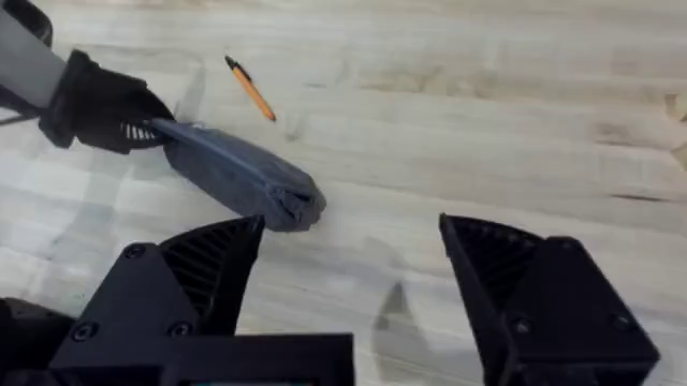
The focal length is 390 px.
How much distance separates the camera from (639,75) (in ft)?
1.48

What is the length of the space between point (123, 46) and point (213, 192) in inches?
14.98

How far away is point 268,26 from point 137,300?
572 millimetres

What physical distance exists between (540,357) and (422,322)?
333 mm

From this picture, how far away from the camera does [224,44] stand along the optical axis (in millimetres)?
620

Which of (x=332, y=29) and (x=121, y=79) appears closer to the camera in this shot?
(x=121, y=79)

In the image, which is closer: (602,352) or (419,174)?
(602,352)

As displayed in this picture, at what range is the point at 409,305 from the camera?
1.387 ft

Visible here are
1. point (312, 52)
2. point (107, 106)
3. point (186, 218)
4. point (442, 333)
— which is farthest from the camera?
point (312, 52)

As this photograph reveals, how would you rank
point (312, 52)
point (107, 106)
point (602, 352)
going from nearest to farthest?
point (602, 352) < point (107, 106) < point (312, 52)

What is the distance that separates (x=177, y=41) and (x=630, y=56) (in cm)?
64.7

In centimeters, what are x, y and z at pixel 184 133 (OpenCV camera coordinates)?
(-19.2, -6.3, 45.9)

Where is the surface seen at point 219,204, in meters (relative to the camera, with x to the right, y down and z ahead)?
(-0.171, 0.023, 0.522)

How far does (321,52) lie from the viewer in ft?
1.87

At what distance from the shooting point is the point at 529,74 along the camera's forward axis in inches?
18.95

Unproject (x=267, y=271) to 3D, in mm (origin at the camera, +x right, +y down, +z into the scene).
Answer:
(-97, 102, 474)

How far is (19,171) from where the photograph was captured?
24.83 inches

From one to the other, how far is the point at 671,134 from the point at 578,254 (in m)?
0.40

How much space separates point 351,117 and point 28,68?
0.35 m

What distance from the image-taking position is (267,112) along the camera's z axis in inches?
21.48

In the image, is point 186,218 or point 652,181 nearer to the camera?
point 652,181

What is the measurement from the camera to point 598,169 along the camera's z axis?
0.42 m

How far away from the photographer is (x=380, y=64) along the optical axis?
538 mm
